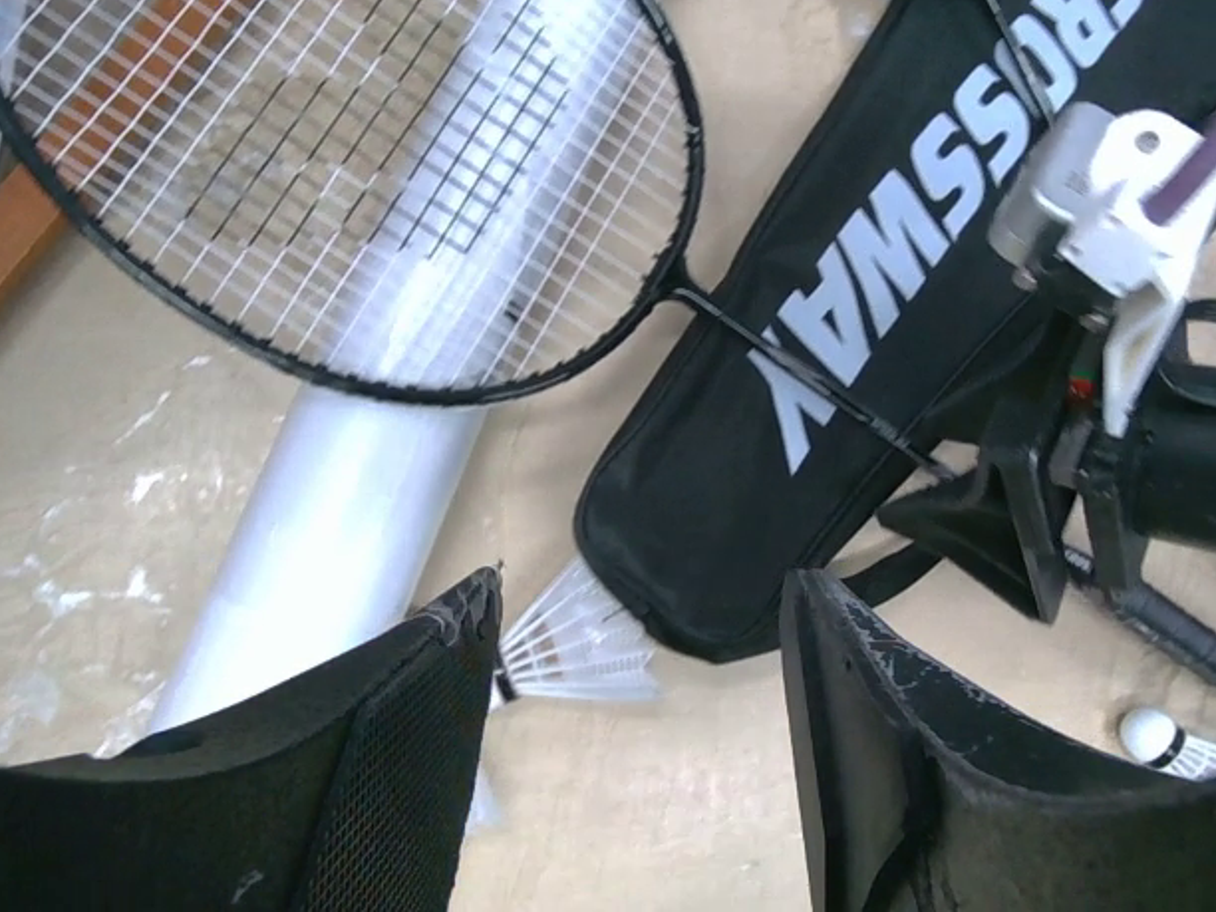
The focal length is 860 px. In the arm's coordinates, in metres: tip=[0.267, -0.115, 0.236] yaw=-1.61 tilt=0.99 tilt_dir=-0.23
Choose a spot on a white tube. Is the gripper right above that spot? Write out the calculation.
White tube: at (342, 515)
Going straight down, the gripper lands at: (534, 570)
Offset right in the picture ≈ -0.071 m
Offset up in the picture ≈ 0.019 m
Picture right, in the arm's axes = (cos(yaw), sin(yaw)) = (cos(-1.61), sin(-1.61)) = (-0.039, -0.999)
Picture up, in the arm's axes = (-sin(yaw), cos(yaw)) = (0.999, -0.039)
Move = offset right * picture right + offset up * picture up = -0.071 * (-0.039, -0.999) + 0.019 * (0.999, -0.039) = (0.022, 0.070) m
Target = tip + move = (0.267, -0.115) + (0.022, 0.070) = (0.289, -0.045) m
Distance to move = sqrt(0.022^2 + 0.070^2) = 0.073 m
Lined up (within 0.02 m)? 0.073 >= 0.02, so no
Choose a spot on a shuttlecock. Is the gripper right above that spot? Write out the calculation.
Shuttlecock: at (1163, 748)
Going straight down, the gripper lands at: (534, 570)
Offset right in the picture ≈ 0.325 m
Offset up in the picture ≈ -0.091 m
Picture right, in the arm's axes = (cos(yaw), sin(yaw)) = (cos(-1.61), sin(-1.61)) = (-0.039, -0.999)
Picture up, in the arm's axes = (-sin(yaw), cos(yaw)) = (0.999, -0.039)
Move = offset right * picture right + offset up * picture up = 0.325 * (-0.039, -0.999) + (-0.091) * (0.999, -0.039) = (-0.104, -0.321) m
Target = tip + move = (0.267, -0.115) + (-0.104, -0.321) = (0.163, -0.436) m
Distance to move = sqrt((-0.104)^2 + (-0.321)^2) = 0.337 m
Lined up (within 0.02 m)? 0.337 >= 0.02, so no
